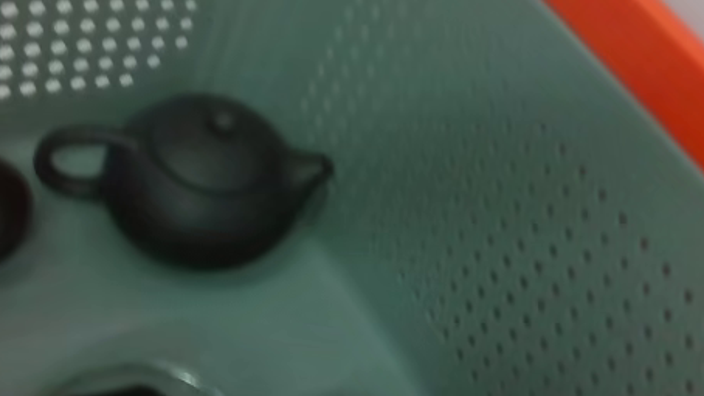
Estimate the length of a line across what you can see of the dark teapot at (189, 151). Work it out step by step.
Actual size ~ 6.7 cm
Endpoints: (135, 239), (223, 98)
Size in pixels = sqrt((223 - 135)**2 + (239 - 98)**2) = 166 px
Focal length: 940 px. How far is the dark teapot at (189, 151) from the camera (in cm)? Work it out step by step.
Distance from the camera = focal length * actual size / size in pixels = 940 * 6.7 / 166 = 37.9 cm
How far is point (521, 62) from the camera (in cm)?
31.6
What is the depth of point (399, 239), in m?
0.384
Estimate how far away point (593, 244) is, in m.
0.313
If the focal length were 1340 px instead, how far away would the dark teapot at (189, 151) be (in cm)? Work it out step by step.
Distance from the camera = focal length * actual size / size in pixels = 1340 * 6.7 / 166 = 54.1 cm
